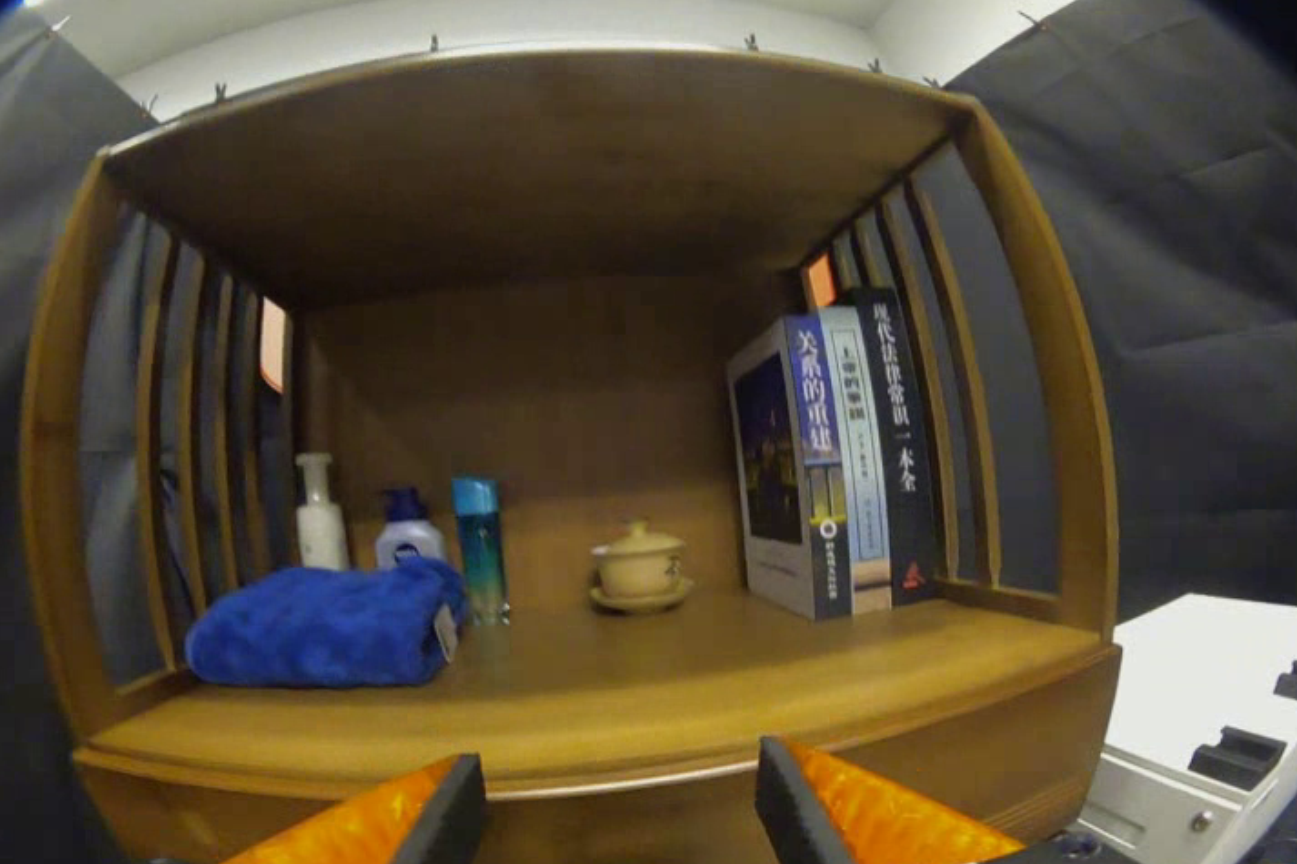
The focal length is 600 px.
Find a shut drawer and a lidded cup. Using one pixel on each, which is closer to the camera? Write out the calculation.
Shut drawer: at (597, 859), depth ≈ 20.0 cm
Lidded cup: at (639, 566), depth ≈ 50.2 cm
Compare the depths: 20.0 < 50.2
Closer: shut drawer
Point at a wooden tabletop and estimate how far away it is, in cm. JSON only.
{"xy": [615, 684], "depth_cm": 32.0}
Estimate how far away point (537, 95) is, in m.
0.276
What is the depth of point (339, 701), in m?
0.312
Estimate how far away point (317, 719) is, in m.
0.279
